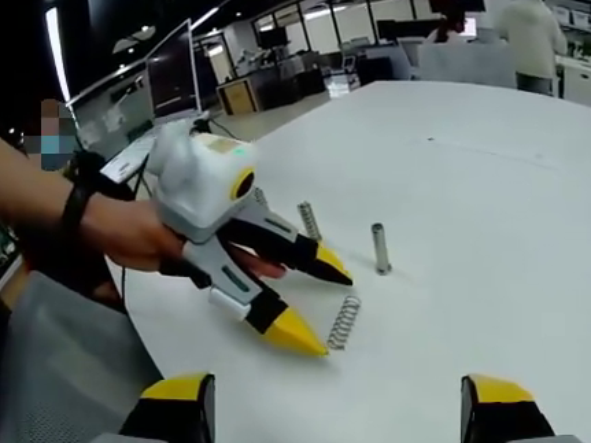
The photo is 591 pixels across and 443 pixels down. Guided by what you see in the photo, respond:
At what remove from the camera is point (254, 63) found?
16.380ft

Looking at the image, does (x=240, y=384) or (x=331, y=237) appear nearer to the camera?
(x=240, y=384)

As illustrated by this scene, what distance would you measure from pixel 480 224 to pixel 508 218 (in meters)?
0.04

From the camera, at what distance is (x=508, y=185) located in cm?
33.8

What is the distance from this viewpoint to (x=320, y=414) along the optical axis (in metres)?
0.19

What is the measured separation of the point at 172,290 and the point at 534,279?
1.482 feet

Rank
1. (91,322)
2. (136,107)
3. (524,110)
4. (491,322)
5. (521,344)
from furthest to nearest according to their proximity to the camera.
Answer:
(136,107)
(524,110)
(91,322)
(491,322)
(521,344)

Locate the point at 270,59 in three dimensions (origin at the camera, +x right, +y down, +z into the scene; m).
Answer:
(-0.551, -3.095, 4.931)

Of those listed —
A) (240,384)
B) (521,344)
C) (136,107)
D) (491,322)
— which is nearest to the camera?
(521,344)

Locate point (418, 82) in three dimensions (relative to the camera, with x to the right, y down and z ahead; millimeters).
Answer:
(465, -565, 985)

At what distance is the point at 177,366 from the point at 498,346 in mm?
319

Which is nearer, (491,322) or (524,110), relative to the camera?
(491,322)

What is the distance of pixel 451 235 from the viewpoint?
30.0 centimetres

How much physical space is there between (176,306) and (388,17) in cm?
676.2

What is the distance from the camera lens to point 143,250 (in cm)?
22.3

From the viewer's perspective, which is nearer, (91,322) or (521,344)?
(521,344)

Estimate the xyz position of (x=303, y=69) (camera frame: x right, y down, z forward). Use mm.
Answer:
(78, -2988, 5138)

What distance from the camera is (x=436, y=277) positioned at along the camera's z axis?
0.857ft

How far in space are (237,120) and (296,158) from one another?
4.81m

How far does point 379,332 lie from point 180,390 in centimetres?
20.2

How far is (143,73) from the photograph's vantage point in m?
4.97

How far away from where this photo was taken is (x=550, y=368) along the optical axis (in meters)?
0.14

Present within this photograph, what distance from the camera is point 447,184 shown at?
15.07 inches
